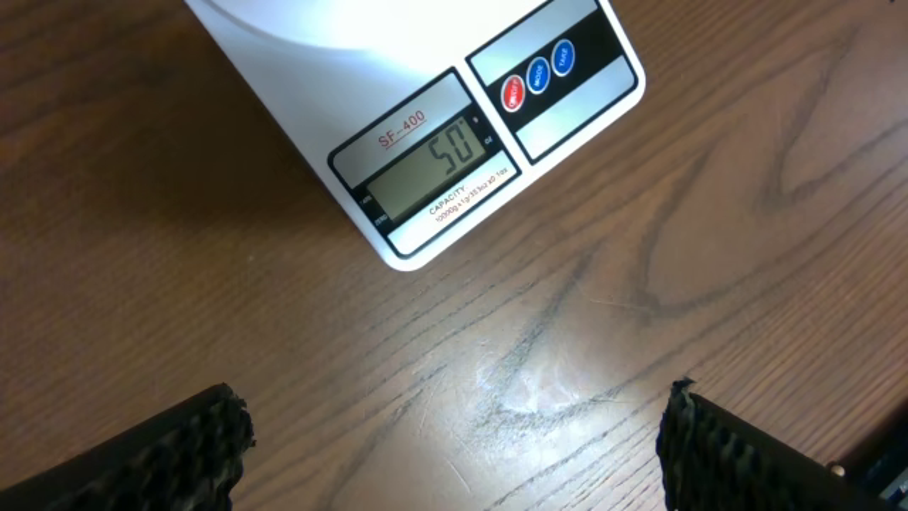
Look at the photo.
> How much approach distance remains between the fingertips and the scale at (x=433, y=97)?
Approximately 13.5 cm
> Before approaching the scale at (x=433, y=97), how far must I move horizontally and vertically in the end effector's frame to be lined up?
1.0 cm left and 4.7 cm up
